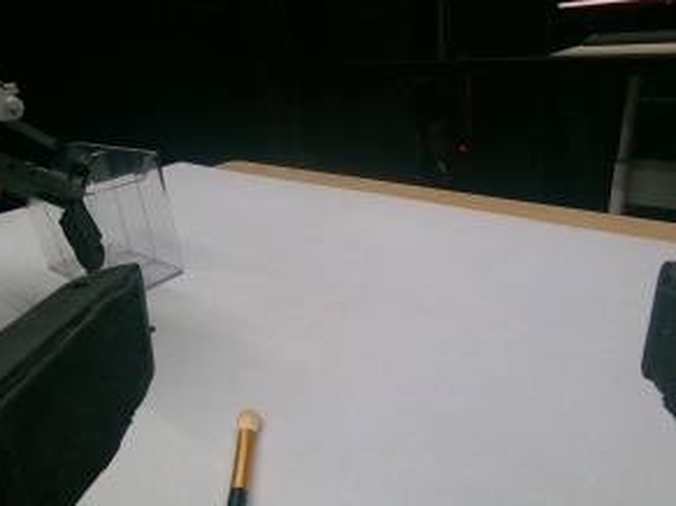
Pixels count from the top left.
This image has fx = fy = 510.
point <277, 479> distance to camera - 22 cm
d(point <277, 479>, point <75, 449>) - 17 cm
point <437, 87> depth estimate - 214 cm
